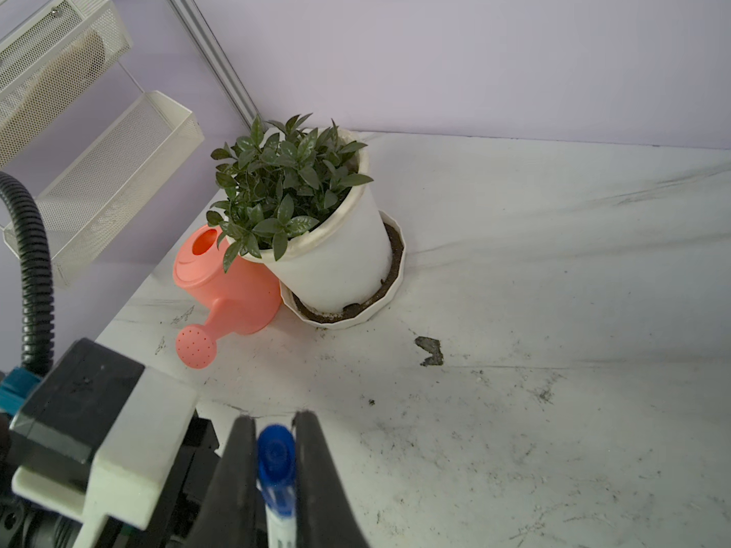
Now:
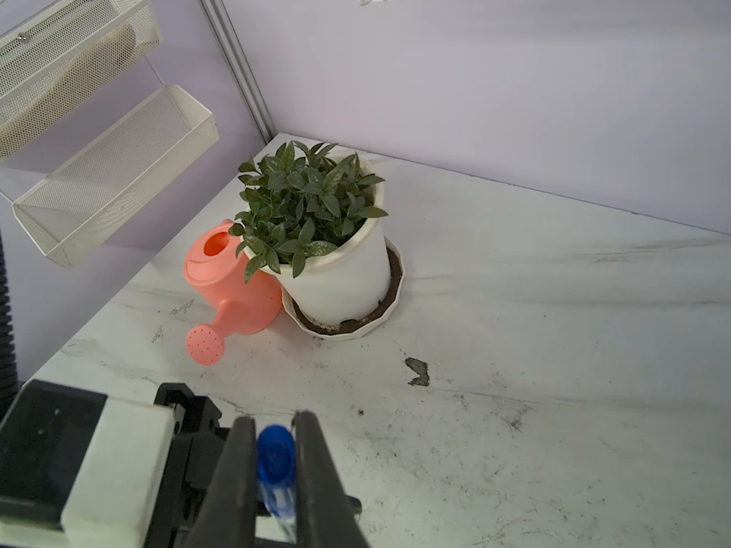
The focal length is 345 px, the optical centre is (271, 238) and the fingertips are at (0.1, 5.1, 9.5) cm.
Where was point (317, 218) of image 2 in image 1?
[299, 196]
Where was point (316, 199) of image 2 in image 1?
[294, 174]
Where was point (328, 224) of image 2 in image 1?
[313, 200]
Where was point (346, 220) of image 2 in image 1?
[328, 192]
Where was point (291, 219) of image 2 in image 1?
[272, 201]
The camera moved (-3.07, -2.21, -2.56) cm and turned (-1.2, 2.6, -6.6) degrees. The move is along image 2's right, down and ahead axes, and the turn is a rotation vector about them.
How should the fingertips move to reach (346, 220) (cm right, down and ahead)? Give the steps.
In image 1: (328, 192)
Lens distortion: small
Without the rotation = (328, 192) rotated by (1.2, -2.6, 6.6) degrees = (317, 191)
Shift in x = 317 − 346 = -29 px
Pixels from centre = 317 − 271 = 46 px
Depth = (focal length × move right − pixels from centre × move ahead) / shift = (345 × (-3.07) − 46 × (-2.56)) / (-29) = (-1059.15 − (-117.76)) / (-29) = -941.39 / (-29) = 32.5 cm
Right of the camera ≈ 7.0 cm
Down from the camera ≈ -1.5 cm
From the fingertips = (right, down, depth) − fingertips = (7.0, -1.5, 32.5) − (0.1, 5.1, 9.5) = (6.9, -6.6, 23.0) cm
Would the fingertips close on that exact spot? no
